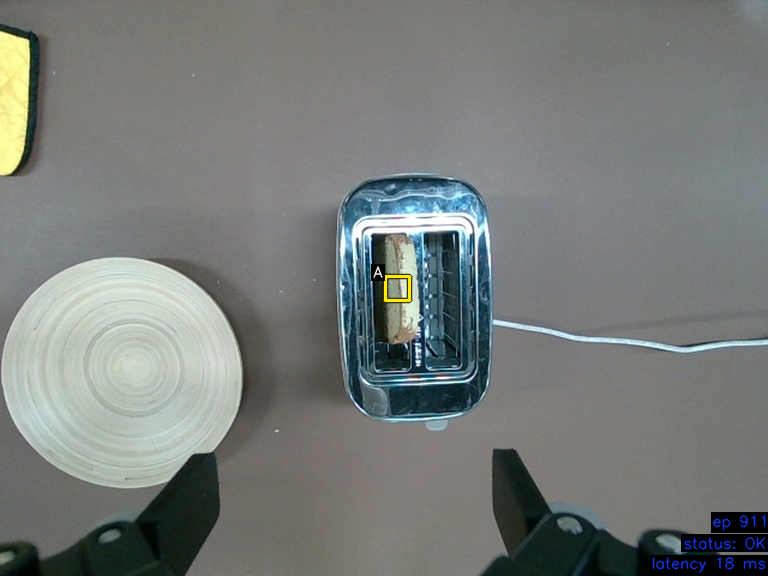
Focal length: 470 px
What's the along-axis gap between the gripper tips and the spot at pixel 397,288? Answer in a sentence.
The approach-axis offset between the TCP and the spot at pixel 397,288 is 271mm.
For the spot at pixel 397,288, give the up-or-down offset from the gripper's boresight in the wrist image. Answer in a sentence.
Viewed through the wrist-mounted camera, the spot at pixel 397,288 is displaced vertically from the gripper's boresight by 30mm up.
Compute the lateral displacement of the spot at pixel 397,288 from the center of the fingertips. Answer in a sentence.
Centering the tool tip on the spot at pixel 397,288 calls for a sideways translation of 23mm to the right.
